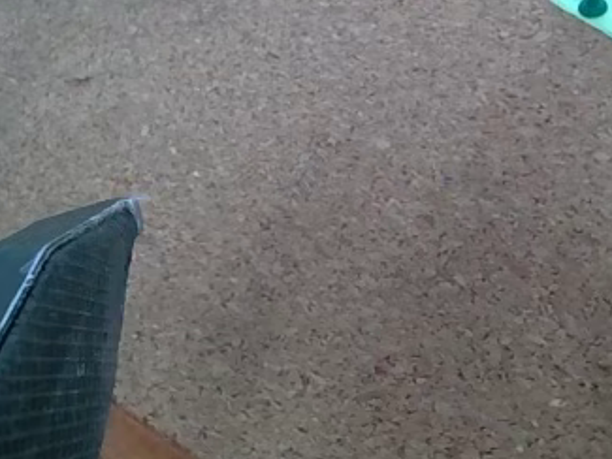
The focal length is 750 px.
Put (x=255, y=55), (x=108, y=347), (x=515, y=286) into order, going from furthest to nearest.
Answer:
(x=255, y=55), (x=515, y=286), (x=108, y=347)

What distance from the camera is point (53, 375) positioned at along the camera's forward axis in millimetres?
75

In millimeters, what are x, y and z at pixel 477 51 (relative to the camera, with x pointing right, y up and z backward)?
(48, 50, -204)

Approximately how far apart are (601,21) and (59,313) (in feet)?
0.571

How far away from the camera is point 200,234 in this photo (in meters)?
0.199

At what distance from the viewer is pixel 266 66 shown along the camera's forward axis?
0.729 ft

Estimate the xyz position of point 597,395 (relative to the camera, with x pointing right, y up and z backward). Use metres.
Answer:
(0.060, -0.034, -0.153)

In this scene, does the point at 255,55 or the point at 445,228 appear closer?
the point at 445,228

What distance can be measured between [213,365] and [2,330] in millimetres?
116

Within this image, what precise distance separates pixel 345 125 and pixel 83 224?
12.8 cm

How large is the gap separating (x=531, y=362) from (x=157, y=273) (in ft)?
0.317

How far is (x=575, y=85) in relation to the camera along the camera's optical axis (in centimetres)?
19.0

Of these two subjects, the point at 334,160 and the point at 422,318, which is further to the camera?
the point at 334,160

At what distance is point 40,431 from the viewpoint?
7.2 cm

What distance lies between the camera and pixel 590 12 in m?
0.198

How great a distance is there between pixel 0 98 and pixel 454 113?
0.494 ft

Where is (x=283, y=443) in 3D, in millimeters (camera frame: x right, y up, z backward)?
(-5, -47, -167)

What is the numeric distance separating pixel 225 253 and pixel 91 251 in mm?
110

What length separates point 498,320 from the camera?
16.6 centimetres

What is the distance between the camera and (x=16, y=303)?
6.9 cm

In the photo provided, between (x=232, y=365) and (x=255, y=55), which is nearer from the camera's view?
(x=232, y=365)

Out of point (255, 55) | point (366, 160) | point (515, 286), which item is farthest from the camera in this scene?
point (255, 55)

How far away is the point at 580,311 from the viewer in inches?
6.38
